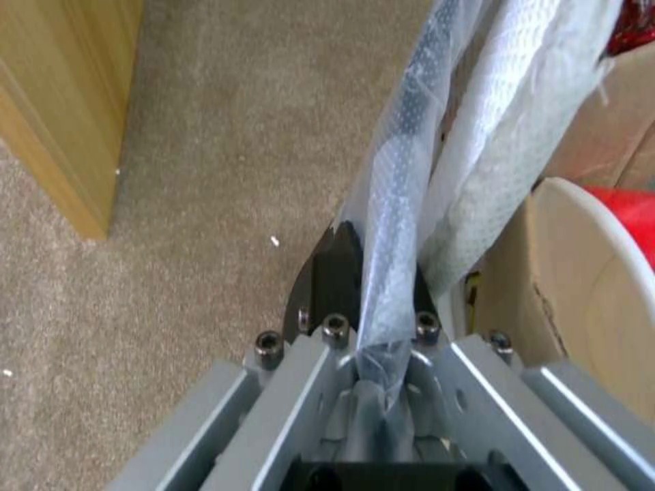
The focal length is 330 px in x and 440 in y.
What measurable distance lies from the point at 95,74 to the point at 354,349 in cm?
38.4

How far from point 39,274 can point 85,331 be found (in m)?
0.070

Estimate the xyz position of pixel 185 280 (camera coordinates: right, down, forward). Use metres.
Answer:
(-0.153, 0.027, 0.367)

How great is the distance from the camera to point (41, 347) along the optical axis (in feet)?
1.055

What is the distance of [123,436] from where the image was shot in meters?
0.309

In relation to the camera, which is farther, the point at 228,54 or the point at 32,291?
the point at 228,54

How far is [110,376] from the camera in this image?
32.4 cm

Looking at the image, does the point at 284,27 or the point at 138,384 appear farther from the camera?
the point at 284,27

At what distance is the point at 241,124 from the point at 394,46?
28.5cm

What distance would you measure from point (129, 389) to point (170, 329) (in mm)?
55

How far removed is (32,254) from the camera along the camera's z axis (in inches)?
13.69

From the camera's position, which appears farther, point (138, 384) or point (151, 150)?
point (151, 150)

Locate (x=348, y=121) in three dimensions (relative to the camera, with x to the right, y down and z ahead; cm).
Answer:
(3.4, -13.8, 48.3)

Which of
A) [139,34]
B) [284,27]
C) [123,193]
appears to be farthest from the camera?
[284,27]

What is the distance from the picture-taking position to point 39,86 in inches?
10.08

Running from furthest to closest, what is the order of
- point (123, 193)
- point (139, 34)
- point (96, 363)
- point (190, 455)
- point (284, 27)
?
point (284, 27), point (139, 34), point (123, 193), point (96, 363), point (190, 455)

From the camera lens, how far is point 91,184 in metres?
0.334

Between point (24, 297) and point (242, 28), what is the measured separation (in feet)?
1.253

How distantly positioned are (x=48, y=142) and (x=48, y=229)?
12.9 cm

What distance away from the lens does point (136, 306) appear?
349mm

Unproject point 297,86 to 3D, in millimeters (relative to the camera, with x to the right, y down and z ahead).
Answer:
(-40, -177, 487)

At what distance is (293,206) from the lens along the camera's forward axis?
0.419 metres

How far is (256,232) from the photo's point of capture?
1.310 feet
